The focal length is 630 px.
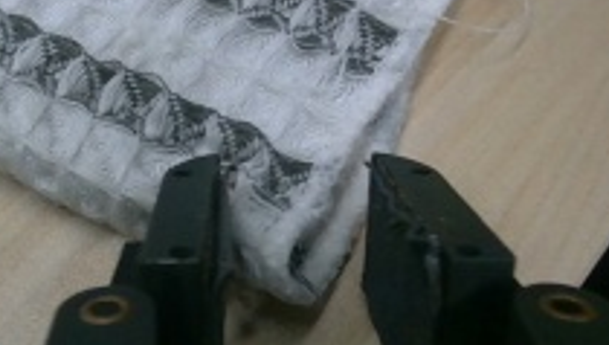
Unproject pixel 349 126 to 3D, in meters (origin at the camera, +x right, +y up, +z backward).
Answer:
(0.008, 0.009, -0.119)

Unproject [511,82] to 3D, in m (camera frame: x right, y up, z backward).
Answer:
(0.041, 0.018, -0.129)

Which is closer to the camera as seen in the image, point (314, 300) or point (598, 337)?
point (598, 337)

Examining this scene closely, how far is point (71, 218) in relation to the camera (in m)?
0.114

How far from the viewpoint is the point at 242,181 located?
0.114m

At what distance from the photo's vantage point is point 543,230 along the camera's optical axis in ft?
0.388

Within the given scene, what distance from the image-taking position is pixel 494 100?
12.7 centimetres

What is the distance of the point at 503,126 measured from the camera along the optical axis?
125 mm

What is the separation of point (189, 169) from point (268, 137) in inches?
1.08

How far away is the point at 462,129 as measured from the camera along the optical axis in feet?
0.408

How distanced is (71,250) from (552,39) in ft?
0.340

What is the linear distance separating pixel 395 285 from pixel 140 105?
0.061 metres

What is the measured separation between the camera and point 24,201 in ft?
0.374

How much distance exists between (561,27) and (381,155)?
0.059 m

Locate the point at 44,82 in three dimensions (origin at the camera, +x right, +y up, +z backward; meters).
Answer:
(-0.051, 0.018, -0.118)

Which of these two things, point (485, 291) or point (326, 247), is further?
point (326, 247)

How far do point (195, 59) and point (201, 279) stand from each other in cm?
6.4

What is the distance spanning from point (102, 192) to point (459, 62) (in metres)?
0.074

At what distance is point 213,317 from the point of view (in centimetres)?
7.5

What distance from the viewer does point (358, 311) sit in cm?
11.1
